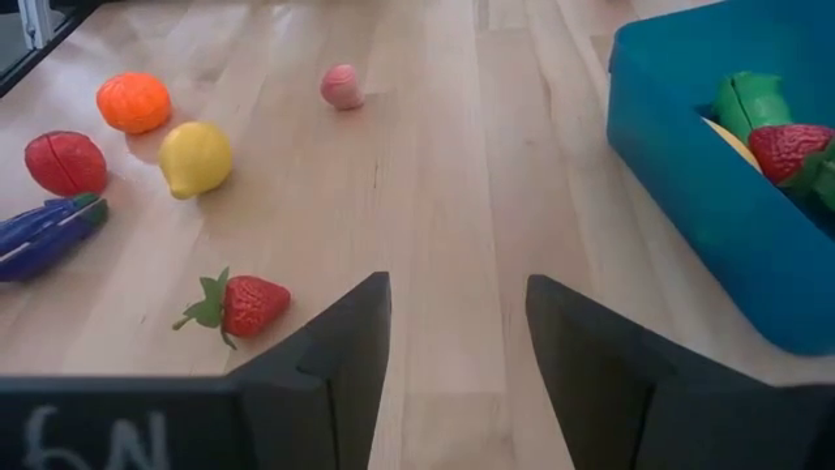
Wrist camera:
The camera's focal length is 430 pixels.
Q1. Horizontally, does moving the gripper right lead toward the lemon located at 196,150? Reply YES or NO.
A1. NO

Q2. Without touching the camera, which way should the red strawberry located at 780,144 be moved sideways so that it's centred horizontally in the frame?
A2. Left

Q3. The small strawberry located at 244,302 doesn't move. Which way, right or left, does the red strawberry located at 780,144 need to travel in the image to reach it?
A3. Left

